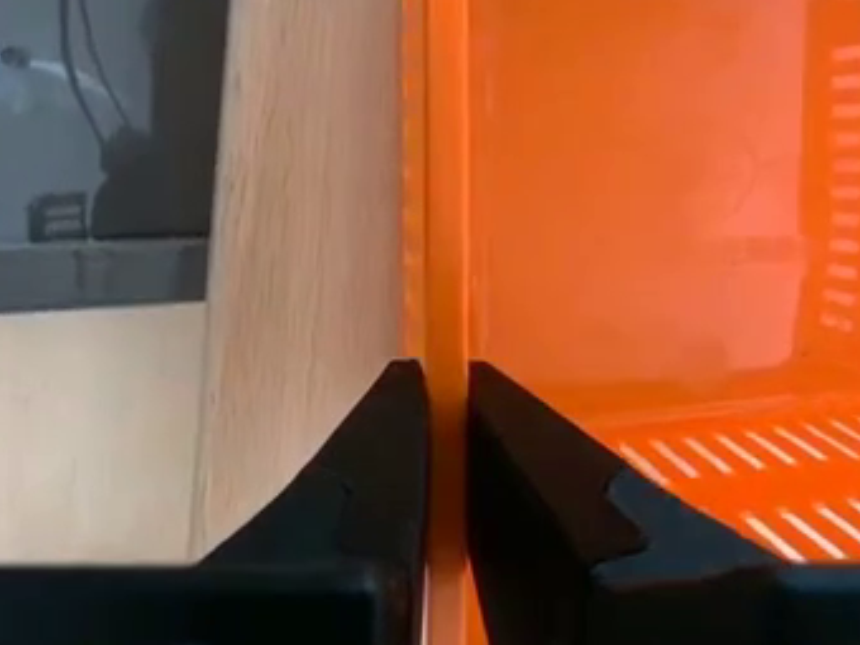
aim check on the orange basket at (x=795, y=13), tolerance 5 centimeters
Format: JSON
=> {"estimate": false}
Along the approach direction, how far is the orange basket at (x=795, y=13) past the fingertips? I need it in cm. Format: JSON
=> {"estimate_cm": 12.4}
